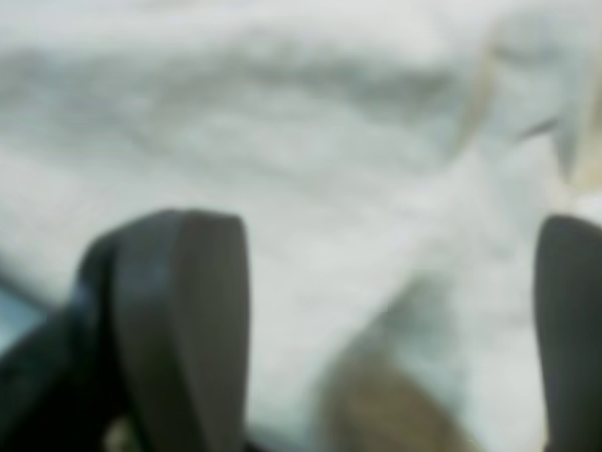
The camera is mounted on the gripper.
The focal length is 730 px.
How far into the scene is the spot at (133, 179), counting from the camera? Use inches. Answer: 5.9 inches from the camera.
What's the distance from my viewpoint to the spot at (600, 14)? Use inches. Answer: The spot at (600, 14) sits about 5.6 inches away.
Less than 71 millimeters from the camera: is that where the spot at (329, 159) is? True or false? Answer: False
